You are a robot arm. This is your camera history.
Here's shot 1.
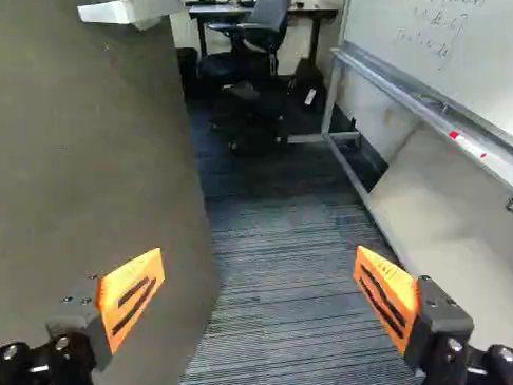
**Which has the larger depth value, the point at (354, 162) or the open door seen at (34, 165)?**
point at (354, 162)

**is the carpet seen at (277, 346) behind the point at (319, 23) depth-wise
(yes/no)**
no

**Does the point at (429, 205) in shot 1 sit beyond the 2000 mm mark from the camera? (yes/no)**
no

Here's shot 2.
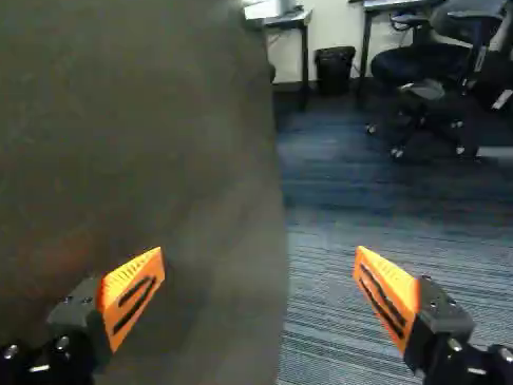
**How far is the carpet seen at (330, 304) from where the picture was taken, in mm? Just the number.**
1009

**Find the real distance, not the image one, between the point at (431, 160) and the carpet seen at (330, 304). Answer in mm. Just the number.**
1197

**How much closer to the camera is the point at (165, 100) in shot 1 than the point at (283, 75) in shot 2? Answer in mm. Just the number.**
2417

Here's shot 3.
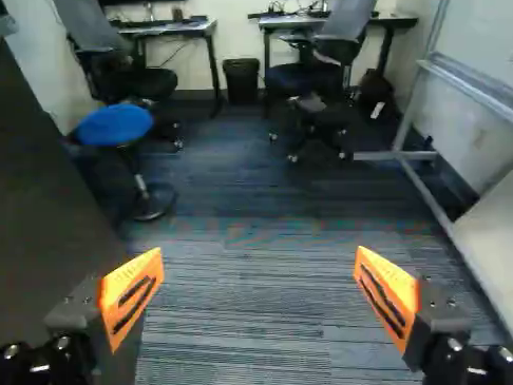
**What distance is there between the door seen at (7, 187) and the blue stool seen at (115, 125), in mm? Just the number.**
784

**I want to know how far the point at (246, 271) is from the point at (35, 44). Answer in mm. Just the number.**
2417

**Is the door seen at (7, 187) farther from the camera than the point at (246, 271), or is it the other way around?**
point at (246, 271)

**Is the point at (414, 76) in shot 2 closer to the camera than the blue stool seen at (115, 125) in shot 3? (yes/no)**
no

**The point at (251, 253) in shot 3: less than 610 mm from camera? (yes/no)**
no

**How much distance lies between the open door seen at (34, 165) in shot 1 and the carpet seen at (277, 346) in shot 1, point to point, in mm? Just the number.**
932

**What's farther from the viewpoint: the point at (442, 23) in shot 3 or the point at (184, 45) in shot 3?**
point at (184, 45) in shot 3

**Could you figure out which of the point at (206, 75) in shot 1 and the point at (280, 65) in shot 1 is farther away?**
point at (280, 65) in shot 1

